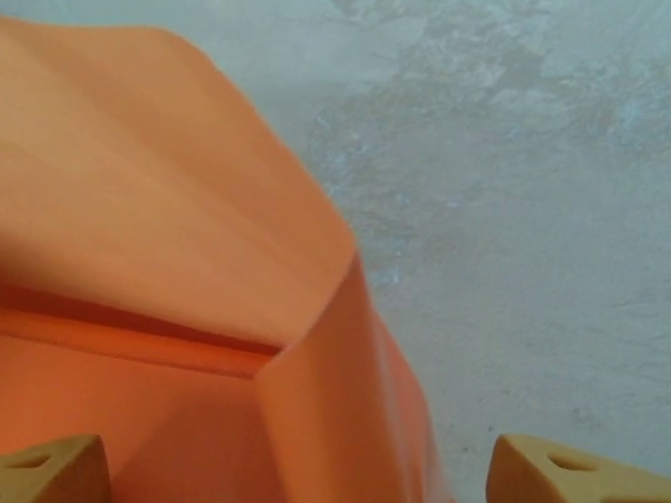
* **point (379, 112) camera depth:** 12.8 in.
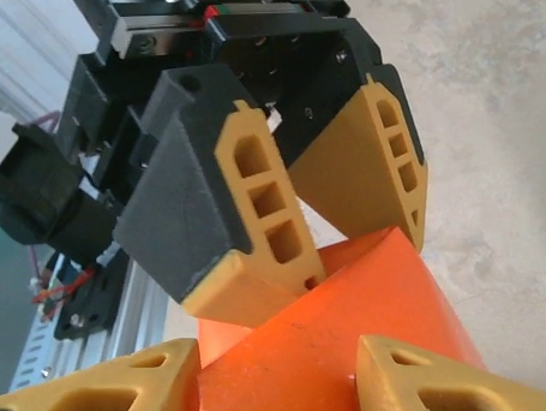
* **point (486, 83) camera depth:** 14.6 in.
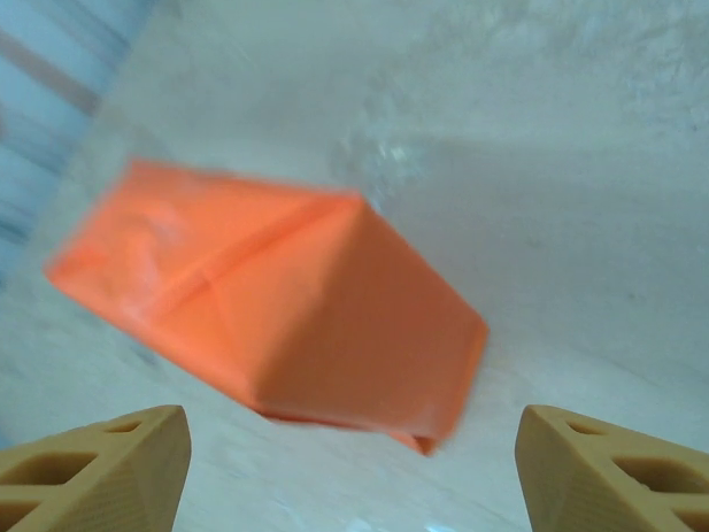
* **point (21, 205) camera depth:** 25.4 in.
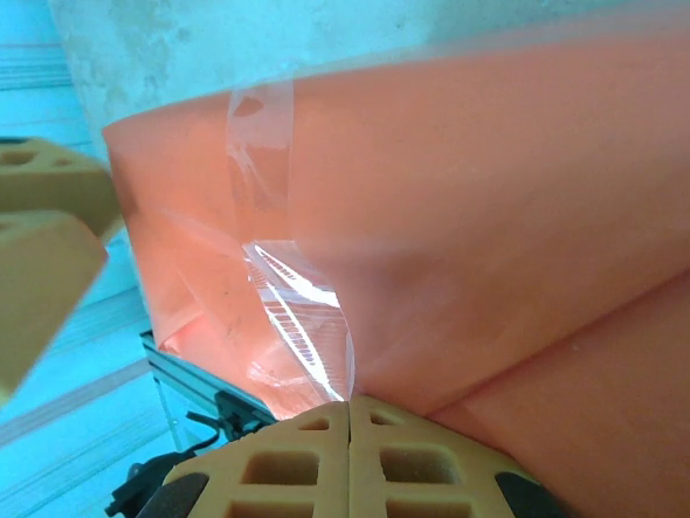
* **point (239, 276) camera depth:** 4.5 in.
